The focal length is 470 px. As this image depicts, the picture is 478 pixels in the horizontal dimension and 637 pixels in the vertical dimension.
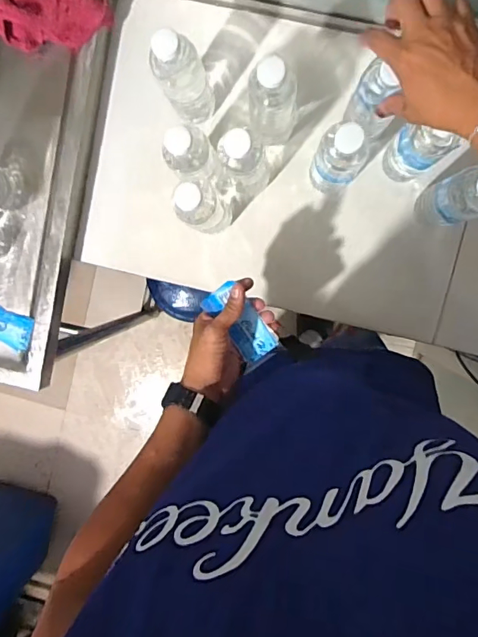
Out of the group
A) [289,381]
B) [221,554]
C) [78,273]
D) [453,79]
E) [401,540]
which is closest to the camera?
[401,540]

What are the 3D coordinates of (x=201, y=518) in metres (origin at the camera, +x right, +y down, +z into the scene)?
(-0.028, 0.149, 0.353)

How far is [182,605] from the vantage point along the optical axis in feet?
0.925

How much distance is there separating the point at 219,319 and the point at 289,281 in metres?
0.205

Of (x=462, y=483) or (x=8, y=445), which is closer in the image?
(x=462, y=483)

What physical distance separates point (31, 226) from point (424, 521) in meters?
0.656

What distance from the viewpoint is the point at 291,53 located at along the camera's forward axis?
2.301ft

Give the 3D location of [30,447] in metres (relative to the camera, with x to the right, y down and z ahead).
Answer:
(-0.715, 0.441, 1.623)

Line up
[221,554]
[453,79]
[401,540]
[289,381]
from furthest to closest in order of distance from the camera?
[289,381] > [453,79] > [221,554] > [401,540]

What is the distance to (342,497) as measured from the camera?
349 mm

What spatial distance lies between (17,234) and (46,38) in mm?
281

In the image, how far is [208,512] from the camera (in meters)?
0.358

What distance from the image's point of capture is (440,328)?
722mm

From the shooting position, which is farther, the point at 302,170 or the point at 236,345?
the point at 302,170

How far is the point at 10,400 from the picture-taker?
157.6cm

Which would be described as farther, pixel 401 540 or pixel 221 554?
pixel 221 554

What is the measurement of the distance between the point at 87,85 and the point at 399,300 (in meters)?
0.563

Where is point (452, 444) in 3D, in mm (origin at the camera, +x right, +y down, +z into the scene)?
(174, 103, 386)

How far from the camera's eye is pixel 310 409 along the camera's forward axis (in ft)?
1.580

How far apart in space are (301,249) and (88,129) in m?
0.369

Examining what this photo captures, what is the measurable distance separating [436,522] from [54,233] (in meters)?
0.629

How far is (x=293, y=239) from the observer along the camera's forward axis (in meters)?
0.724

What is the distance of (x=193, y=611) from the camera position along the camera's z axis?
0.911 feet
